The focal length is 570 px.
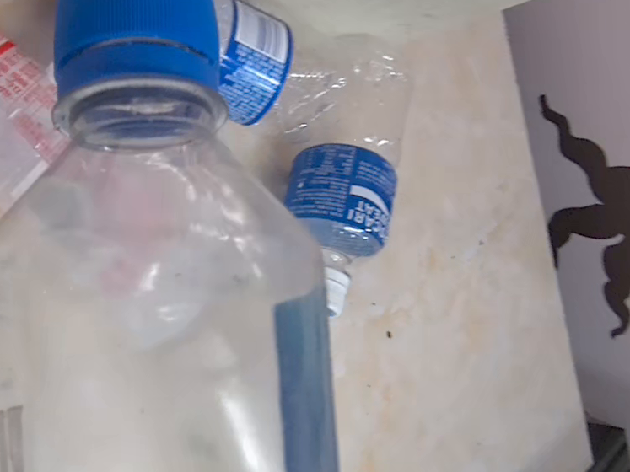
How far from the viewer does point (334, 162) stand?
346 mm

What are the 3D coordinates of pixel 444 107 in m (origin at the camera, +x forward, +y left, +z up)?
(0.537, -0.102, 0.103)

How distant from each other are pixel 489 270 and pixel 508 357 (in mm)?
76

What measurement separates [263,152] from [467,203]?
9.51 inches

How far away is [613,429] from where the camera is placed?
2.414 ft

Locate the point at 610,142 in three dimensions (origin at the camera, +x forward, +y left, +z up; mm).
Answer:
(678, -281, 88)

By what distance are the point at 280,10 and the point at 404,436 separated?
0.300 m

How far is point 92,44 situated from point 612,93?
667mm

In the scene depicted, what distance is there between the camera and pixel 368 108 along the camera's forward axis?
36.0 cm

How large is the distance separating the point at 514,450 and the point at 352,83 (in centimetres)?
37.1

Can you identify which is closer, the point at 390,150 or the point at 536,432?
the point at 390,150

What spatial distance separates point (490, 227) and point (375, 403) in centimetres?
21.4

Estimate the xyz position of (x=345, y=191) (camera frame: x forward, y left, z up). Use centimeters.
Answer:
(33.9, -1.3, 2.4)

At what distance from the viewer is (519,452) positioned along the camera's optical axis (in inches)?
22.69

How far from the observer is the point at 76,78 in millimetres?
84

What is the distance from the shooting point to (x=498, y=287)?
22.74 inches

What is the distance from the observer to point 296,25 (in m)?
0.377

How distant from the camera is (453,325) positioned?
51.8 cm

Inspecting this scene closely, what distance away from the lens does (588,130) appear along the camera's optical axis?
2.250 ft
